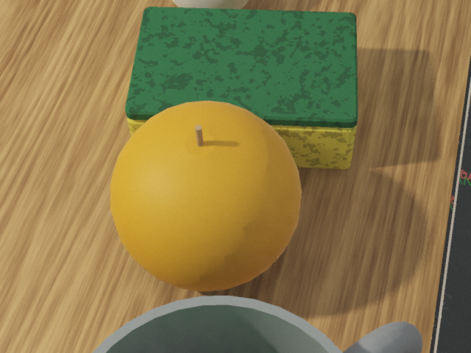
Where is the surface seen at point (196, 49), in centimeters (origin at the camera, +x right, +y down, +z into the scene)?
(-1.8, -5.9, 37.0)

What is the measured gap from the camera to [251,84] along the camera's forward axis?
357mm

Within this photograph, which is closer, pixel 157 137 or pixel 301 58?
pixel 157 137

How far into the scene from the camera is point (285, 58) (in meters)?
0.365

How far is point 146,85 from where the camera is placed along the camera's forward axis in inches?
14.11

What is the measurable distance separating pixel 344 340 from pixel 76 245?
12.6 centimetres

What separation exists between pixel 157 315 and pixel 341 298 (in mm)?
127

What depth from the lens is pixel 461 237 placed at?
12.95 inches

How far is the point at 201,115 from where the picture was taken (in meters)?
0.308

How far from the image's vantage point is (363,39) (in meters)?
0.423

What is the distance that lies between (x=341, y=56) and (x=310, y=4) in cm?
8.4

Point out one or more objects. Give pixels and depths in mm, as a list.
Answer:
- sponge (255, 73): 360 mm

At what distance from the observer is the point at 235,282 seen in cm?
31.2

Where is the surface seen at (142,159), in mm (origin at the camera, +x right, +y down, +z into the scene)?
(-35, -7, 301)

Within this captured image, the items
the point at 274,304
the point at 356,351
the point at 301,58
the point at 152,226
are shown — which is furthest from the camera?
the point at 301,58

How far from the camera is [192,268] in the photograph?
30.0 cm

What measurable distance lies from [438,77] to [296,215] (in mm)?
138

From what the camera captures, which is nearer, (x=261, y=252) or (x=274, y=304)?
(x=261, y=252)
